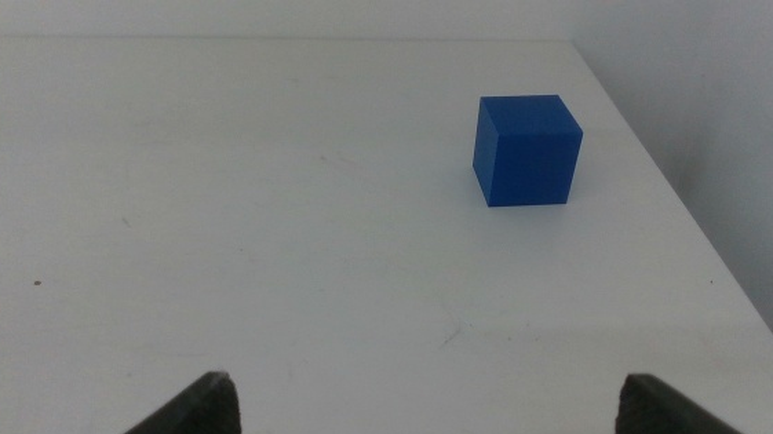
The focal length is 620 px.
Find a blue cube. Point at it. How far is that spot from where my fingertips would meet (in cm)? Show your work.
Where the fingertips would meet: pixel (427, 419), depth ~ 11.9 cm
Blue cube: pixel (525, 149), depth ~ 35.8 cm
Forward = object depth - fingertip depth = 35.8 - 11.9 = 23.9 cm
Right of the fingertips ~ 7.1 cm
Down from the fingertips ~ -9.1 cm
Distance = sqrt(forward**2 + right**2 + down**2) = sqrt(23.9**2 + 7.1**2 + (-9.1)**2) = 26.5 cm
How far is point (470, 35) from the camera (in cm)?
60.5
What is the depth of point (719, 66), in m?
0.585
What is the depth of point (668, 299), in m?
0.324
